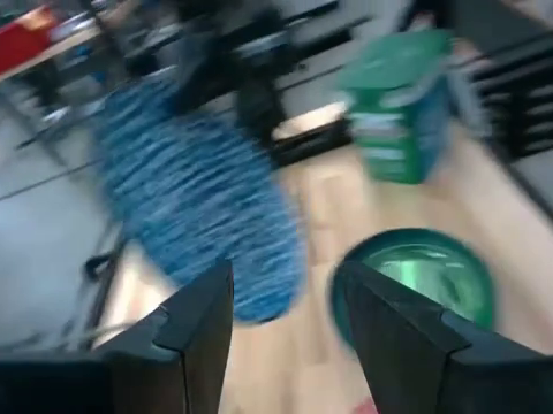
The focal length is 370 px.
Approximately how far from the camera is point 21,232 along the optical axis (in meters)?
2.814

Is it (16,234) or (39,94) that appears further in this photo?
(39,94)

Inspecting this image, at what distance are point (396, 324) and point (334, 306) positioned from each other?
43.3 centimetres

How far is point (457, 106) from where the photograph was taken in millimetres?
674

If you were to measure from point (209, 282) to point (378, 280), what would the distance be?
41 mm

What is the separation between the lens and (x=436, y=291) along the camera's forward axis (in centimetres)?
48.1

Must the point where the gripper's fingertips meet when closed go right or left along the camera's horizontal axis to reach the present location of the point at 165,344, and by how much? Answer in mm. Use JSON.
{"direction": "left", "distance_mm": 22}

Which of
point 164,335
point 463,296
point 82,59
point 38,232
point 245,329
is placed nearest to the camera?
point 164,335

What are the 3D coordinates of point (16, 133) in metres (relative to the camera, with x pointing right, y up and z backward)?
(-3.087, 0.870, -4.237)

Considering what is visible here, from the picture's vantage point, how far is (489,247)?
513mm

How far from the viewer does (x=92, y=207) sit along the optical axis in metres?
2.710

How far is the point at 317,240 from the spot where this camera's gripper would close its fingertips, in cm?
52.0

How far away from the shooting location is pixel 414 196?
24.43 inches

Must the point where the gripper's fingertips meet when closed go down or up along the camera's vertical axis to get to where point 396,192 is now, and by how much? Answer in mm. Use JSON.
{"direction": "up", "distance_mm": 44}

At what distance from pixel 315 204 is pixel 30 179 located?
3.720m

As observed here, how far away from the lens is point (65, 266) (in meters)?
2.305

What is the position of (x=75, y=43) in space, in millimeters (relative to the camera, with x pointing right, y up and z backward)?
(-1273, 1039, -2283)

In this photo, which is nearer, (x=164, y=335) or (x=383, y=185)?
(x=164, y=335)

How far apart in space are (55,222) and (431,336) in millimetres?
3169

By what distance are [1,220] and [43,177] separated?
53.1 cm

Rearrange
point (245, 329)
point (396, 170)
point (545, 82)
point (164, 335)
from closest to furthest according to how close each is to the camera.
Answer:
point (164, 335), point (245, 329), point (396, 170), point (545, 82)

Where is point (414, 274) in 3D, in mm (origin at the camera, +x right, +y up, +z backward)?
(182, -90, -504)

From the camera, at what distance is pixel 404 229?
1.711ft

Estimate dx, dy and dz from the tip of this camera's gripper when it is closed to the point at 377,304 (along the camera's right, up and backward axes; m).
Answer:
(0.018, -0.001, 0.027)

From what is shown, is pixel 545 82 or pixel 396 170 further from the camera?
pixel 545 82

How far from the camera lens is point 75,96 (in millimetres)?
3365

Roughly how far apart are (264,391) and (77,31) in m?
2.618
